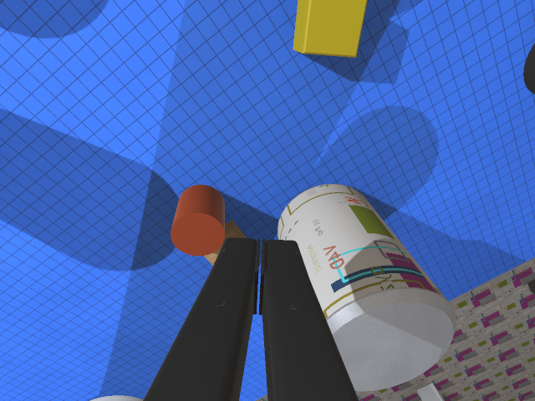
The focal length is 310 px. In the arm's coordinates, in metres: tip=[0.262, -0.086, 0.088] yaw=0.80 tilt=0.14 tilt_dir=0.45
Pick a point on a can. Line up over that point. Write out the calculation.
Can: pixel (368, 287)
Where the gripper would land: (241, 136)
Error right in the picture ≈ 0.051 m
Error up in the picture ≈ -0.035 m
Picture right, in the arm's axes = (cos(yaw), sin(yaw)) = (cos(0.80), sin(0.80)) = (0.697, 0.717)
Picture up, in the arm's axes = (-sin(yaw), cos(yaw)) = (-0.717, 0.697)
Move = error right × picture right + error up × picture up = 0.051 × (0.697, 0.717) + (-0.035) × (-0.717, 0.697) = (0.061, 0.012) m
Target = tip + move = (0.262, -0.086) + (0.061, 0.012) = (0.323, -0.074) m
Length of the move = √(0.061² + 0.012²) = 0.062 m
Lined up to begin with (within 0.02 m)? 0.062 ≥ 0.02, so no
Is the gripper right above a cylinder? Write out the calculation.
Cylinder: pixel (199, 220)
Where the gripper would land: (241, 136)
Error right in the picture ≈ -0.026 m
Error up in the picture ≈ -0.041 m
Picture right, in the arm's axes = (cos(yaw), sin(yaw)) = (cos(0.80), sin(0.80)) = (0.697, 0.717)
Picture up, in the arm's axes = (-sin(yaw), cos(yaw)) = (-0.717, 0.697)
Move = error right × picture right + error up × picture up = -0.026 × (0.697, 0.717) + (-0.041) × (-0.717, 0.697) = (0.011, -0.047) m
Target = tip + move = (0.262, -0.086) + (0.011, -0.047) = (0.273, -0.133) m
Length of the move = √(0.011² + (-0.047)²) = 0.048 m
Lined up (within 0.02 m)? 0.048 ≥ 0.02, so no
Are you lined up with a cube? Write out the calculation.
Cube: pixel (329, 27)
Where the gripper would land: (241, 136)
Error right in the picture ≈ 0.041 m
Error up in the picture ≈ 0.064 m
Picture right, in the arm's axes = (cos(yaw), sin(yaw)) = (cos(0.80), sin(0.80)) = (0.697, 0.717)
Picture up, in the arm's axes = (-sin(yaw), cos(yaw)) = (-0.717, 0.697)
Move = error right × picture right + error up × picture up = 0.041 × (0.697, 0.717) + 0.064 × (-0.717, 0.697) = (-0.017, 0.074) m
Target = tip + move = (0.262, -0.086) + (-0.017, 0.074) = (0.245, -0.012) m
Length of the move = √((-0.017)² + 0.074²) = 0.076 m
Lined up (within 0.02 m)? 0.076 ≥ 0.02, so no
